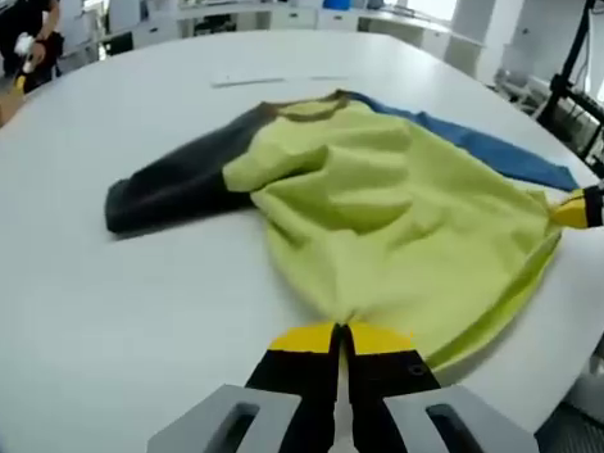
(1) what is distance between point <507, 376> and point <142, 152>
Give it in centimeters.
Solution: 41 cm
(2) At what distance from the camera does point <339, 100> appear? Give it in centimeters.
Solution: 36 cm
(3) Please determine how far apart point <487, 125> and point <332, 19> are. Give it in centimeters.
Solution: 215 cm
